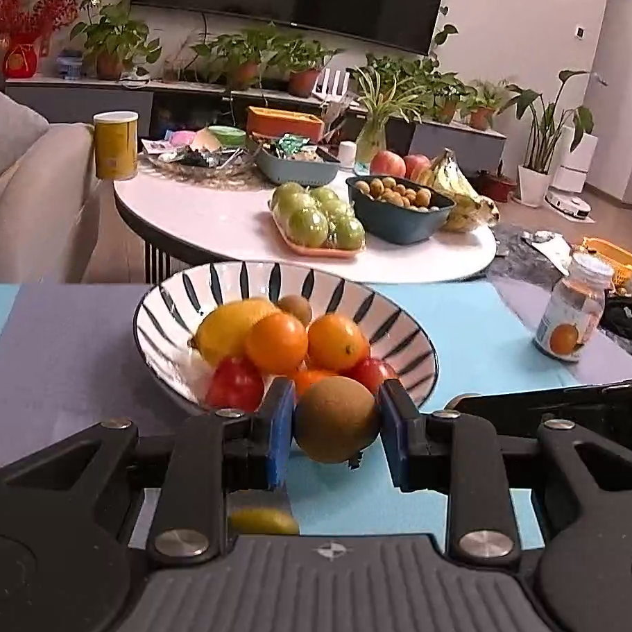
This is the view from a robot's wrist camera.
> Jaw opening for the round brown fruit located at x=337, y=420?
0.9 inches
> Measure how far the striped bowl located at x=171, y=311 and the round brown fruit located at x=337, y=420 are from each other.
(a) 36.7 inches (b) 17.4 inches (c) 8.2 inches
c
